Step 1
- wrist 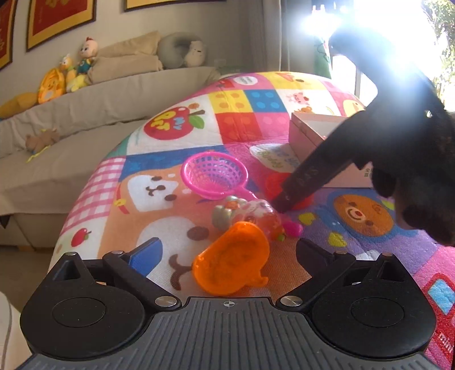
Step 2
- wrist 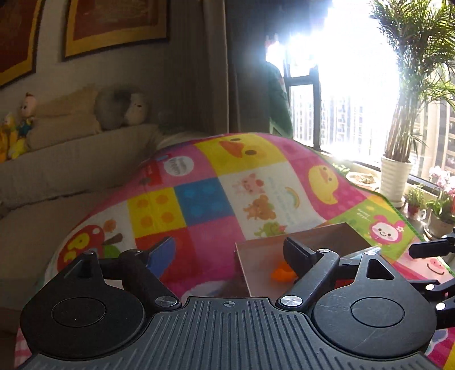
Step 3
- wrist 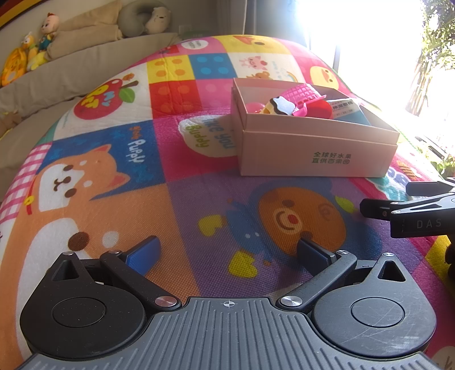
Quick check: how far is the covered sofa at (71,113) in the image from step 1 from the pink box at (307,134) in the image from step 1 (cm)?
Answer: Straight line: 132.0 centimetres.
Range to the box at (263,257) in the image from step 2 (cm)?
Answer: 30.0 centimetres or so.
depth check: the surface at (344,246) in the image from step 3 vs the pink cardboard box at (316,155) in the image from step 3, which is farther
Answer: That would be the pink cardboard box at (316,155) in the image from step 3.
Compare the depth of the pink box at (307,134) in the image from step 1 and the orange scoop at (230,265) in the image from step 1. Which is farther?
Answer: Probably the pink box.
